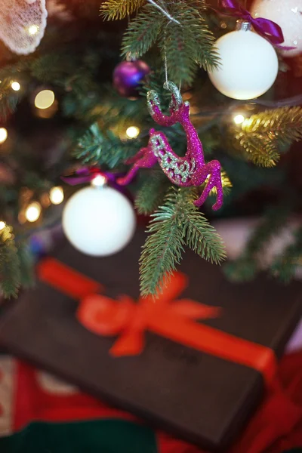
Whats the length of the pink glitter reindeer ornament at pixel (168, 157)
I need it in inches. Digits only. 4.7
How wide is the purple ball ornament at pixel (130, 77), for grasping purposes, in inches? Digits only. 1.6
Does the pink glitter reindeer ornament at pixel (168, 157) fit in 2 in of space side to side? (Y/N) N
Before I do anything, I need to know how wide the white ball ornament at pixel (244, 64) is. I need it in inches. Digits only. 2.9
